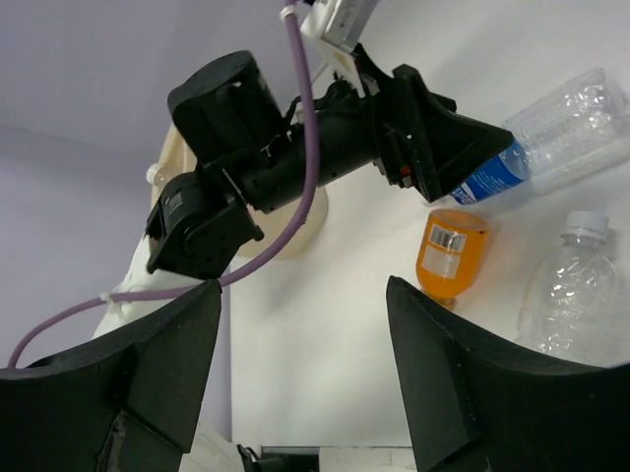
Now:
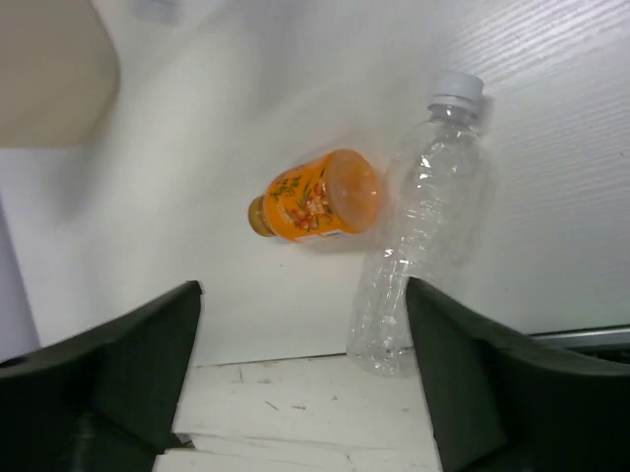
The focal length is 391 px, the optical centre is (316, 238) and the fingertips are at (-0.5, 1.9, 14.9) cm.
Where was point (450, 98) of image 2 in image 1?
[579, 229]
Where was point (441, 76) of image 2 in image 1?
[571, 213]
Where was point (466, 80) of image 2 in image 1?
[592, 216]
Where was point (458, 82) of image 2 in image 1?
[585, 217]
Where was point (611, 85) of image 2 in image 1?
out of view
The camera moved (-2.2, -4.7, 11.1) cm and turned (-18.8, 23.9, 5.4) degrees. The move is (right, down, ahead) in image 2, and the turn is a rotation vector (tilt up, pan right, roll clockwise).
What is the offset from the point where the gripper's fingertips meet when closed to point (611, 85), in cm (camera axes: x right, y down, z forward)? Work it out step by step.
Match in image 1: out of view, so can't triangulate
Depth by eye ≈ 23.3 cm
Right of the camera ≈ 17.9 cm
Down from the camera ≈ -9.3 cm
From the fingertips = (right, down, depth) − fingertips = (17.9, -9.3, 23.3) − (-0.5, 1.9, 14.9) = (18.4, -11.2, 8.4) cm
Between the fingers? no
